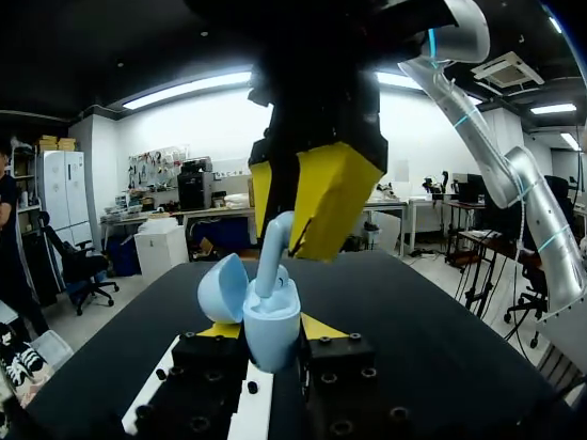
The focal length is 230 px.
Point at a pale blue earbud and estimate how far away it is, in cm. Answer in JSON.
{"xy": [274, 240], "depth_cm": 8.0}
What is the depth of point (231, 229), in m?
2.724
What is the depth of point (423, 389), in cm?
17.1
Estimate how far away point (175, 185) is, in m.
3.051
